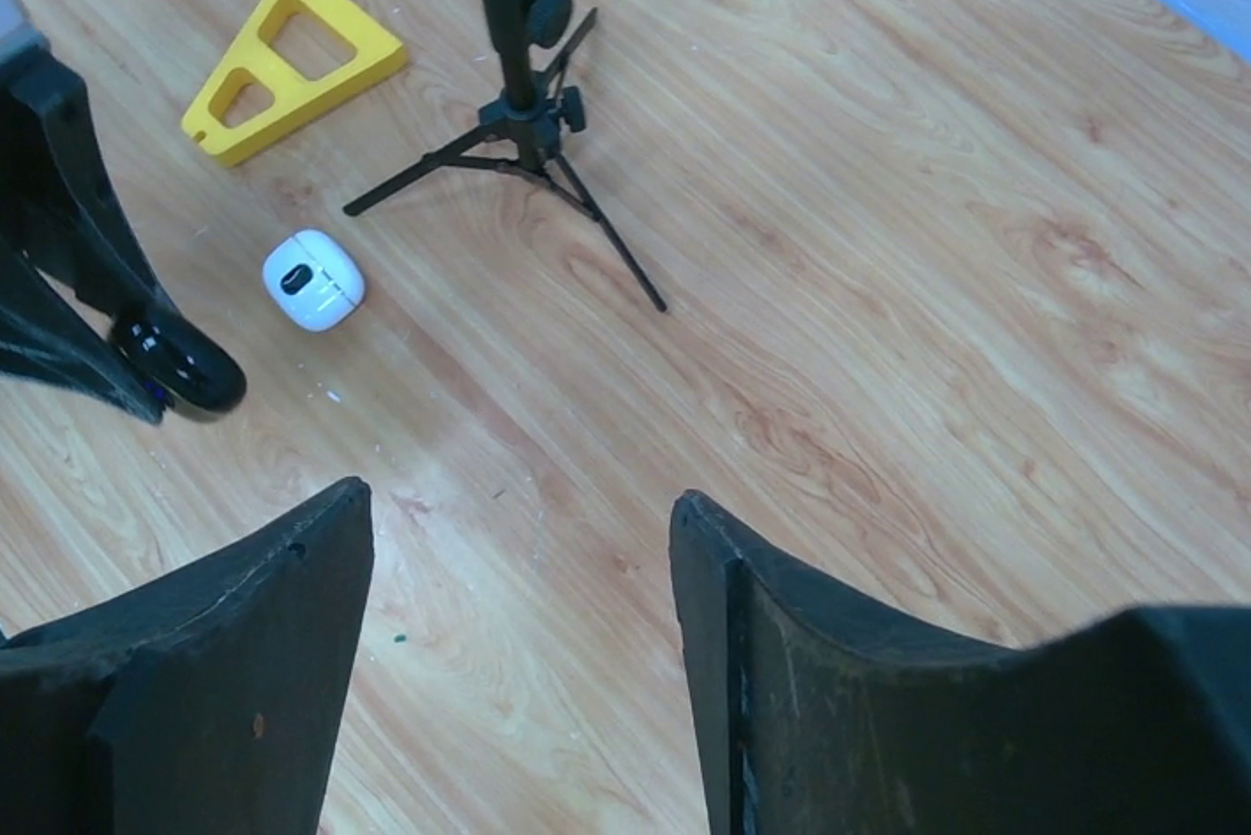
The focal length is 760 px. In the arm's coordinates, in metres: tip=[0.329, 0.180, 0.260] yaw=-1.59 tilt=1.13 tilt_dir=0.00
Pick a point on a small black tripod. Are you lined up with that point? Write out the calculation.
Small black tripod: pixel (512, 22)
Spot straight below the gripper: (561, 560)
Offset right in the picture ≈ -0.014 m
Offset up in the picture ≈ 0.198 m
Picture right, in the arm's axes = (cos(yaw), sin(yaw)) = (cos(-1.59), sin(-1.59)) = (-0.019, -1.000)
Picture up, in the arm's axes = (-sin(yaw), cos(yaw)) = (1.000, -0.019)
Move = offset right × picture right + offset up × picture up = -0.014 × (-0.019, -1.000) + 0.198 × (1.000, -0.019) = (0.198, 0.010) m
Target = tip + move = (0.329, 0.180) + (0.198, 0.010) = (0.527, 0.190) m
Length of the move = √(0.198² + 0.010²) = 0.198 m
Lined up (within 0.02 m)? 0.198 ≥ 0.02, so no
